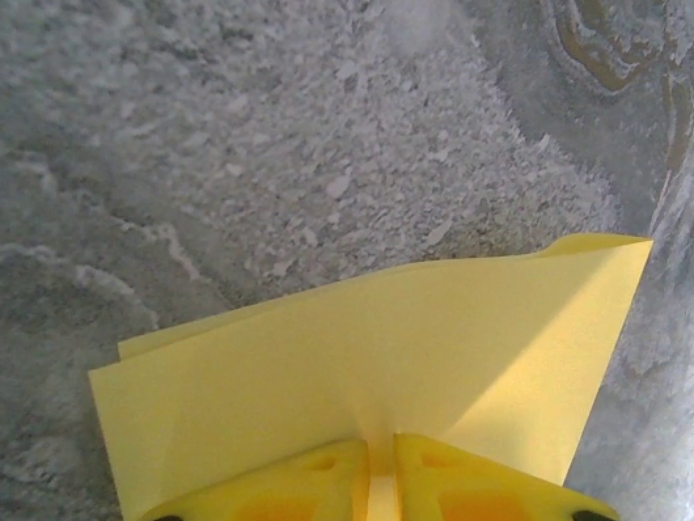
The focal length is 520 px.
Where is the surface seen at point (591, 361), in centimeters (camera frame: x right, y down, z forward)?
(6.0, 2.5, 12.3)

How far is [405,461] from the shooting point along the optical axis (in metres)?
0.08

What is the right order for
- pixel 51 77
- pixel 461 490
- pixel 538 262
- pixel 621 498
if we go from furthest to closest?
pixel 621 498 → pixel 538 262 → pixel 461 490 → pixel 51 77

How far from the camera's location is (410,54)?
2.84 inches

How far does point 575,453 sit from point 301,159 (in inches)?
5.22

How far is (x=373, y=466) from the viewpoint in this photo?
91mm

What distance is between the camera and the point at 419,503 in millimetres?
65

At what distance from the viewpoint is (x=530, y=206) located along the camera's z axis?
3.93 inches

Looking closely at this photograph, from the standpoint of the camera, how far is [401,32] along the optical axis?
2.76 inches

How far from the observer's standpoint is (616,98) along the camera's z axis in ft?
0.35

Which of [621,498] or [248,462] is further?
[621,498]

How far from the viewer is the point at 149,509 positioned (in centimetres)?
6.7

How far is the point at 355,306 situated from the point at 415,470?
26 millimetres

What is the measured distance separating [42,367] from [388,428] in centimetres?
5.6

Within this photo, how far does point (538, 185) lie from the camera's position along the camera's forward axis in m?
0.10

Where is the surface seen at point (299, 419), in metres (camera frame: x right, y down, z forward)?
(-0.007, 0.024, 0.078)

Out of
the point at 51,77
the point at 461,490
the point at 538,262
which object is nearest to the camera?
the point at 51,77

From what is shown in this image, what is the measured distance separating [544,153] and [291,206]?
5.5 cm

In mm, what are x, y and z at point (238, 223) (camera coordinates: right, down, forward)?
(-13, -5, 65)

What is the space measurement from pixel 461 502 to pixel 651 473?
184 millimetres

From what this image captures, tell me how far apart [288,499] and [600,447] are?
13.1cm

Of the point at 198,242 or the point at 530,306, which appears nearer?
the point at 198,242

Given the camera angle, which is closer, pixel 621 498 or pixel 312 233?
pixel 312 233
